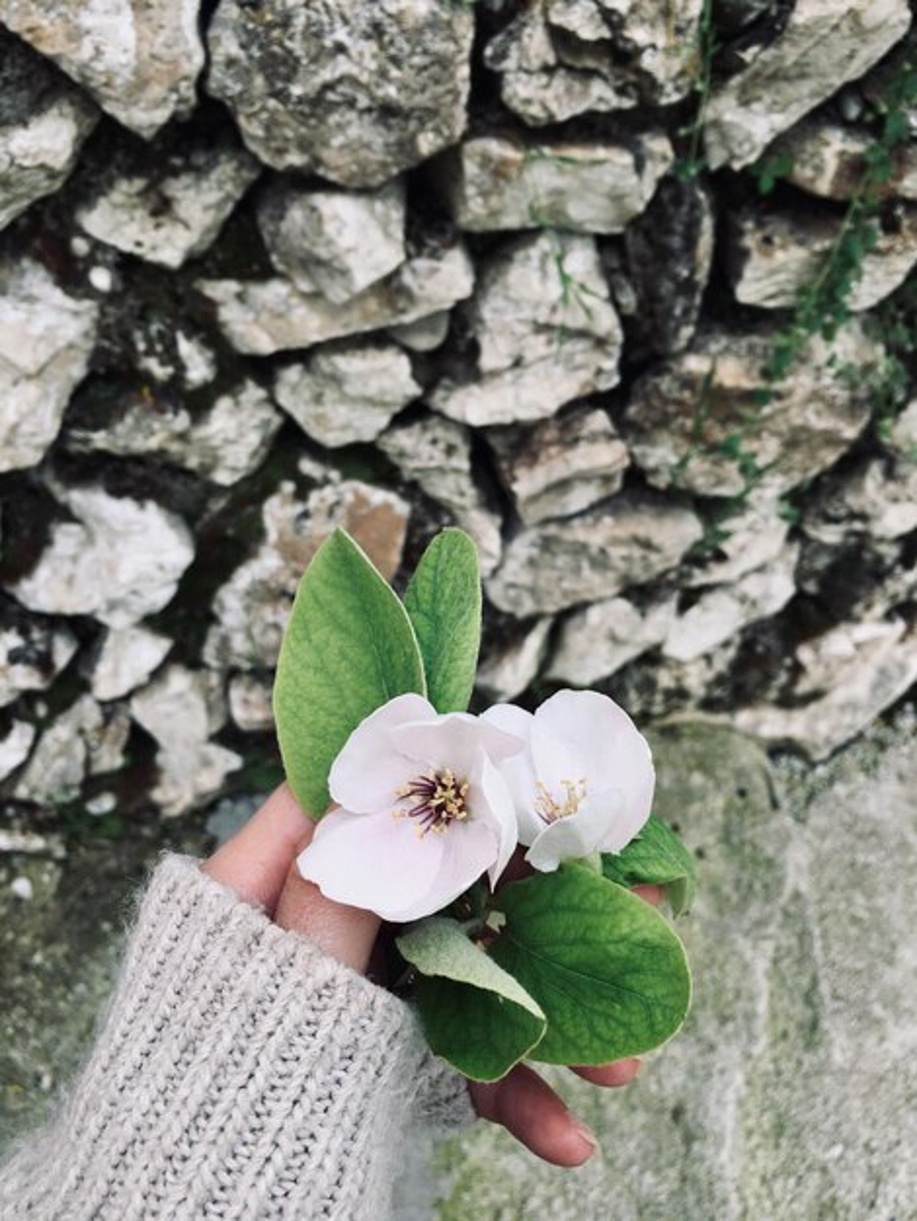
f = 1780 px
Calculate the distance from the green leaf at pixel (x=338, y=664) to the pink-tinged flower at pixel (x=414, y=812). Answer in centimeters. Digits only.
3.7

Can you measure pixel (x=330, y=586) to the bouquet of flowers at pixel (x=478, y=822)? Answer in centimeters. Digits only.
6.2

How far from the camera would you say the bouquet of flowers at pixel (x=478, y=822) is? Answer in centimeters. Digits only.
38.3

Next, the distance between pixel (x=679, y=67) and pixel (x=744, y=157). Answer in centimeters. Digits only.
4.3

